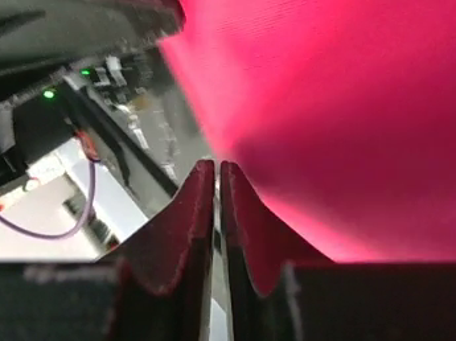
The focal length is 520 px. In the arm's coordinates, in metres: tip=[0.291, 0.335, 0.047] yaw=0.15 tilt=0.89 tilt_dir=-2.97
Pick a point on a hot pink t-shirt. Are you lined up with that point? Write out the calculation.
Hot pink t-shirt: pixel (406, 48)
Going straight down, the gripper lands at: (240, 151)
Error right in the picture: about 0.028 m
Error up in the picture: about 0.051 m
Picture right, in the arm's axes = (cos(yaw), sin(yaw)) = (cos(0.15), sin(0.15)) = (0.989, 0.149)
Picture up, in the arm's axes = (-sin(yaw), cos(yaw)) = (-0.149, 0.989)
Move = error right * picture right + error up * picture up = 0.028 * (0.989, 0.149) + 0.051 * (-0.149, 0.989) = (0.020, 0.055) m
Target = tip + move = (0.291, 0.335) + (0.020, 0.055) = (0.311, 0.390) m
Distance to move = sqrt(0.020^2 + 0.055^2) = 0.059 m
Lined up (within 0.02 m)? 0.059 >= 0.02, so no
